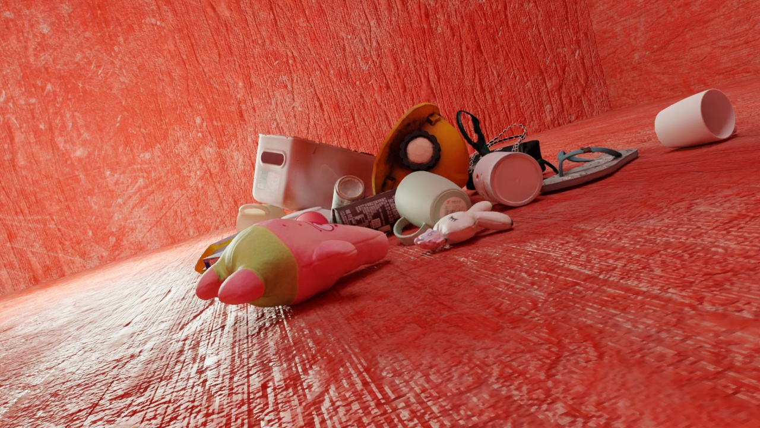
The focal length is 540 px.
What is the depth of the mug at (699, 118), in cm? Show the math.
Edge pixels: (656, 134), (733, 108)
Actual size ~ 13.3 cm
Size in the image = sqrt((733 - 656)**2 + (134 - 108)**2) = 81 px
Distance from the camera = focal length * actual size / size in the image = 540 * 13.3 / 81 = 88.7 cm
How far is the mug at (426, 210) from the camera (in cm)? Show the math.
Edge pixels: (393, 232), (462, 189)
Actual size ~ 11.5 cm
Size in the image = sqrt((462 - 393)**2 + (232 - 189)**2) = 81 px
Distance from the camera = focal length * actual size / size in the image = 540 * 11.5 / 81 = 76.7 cm
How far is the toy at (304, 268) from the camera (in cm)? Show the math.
Edge pixels: (196, 292), (388, 240)
Actual size ~ 22.2 cm
Size in the image = sqrt((388 - 196)**2 + (292 - 240)**2) = 199 px
Distance from the camera = focal length * actual size / size in the image = 540 * 22.2 / 199 = 60.2 cm
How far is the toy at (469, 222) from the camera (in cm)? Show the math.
Edge pixels: (414, 242), (507, 215)
Actual size ~ 11.9 cm
Size in the image = sqrt((507 - 414)**2 + (242 - 215)**2) = 97 px
Distance from the camera = focal length * actual size / size in the image = 540 * 11.9 / 97 = 66.2 cm
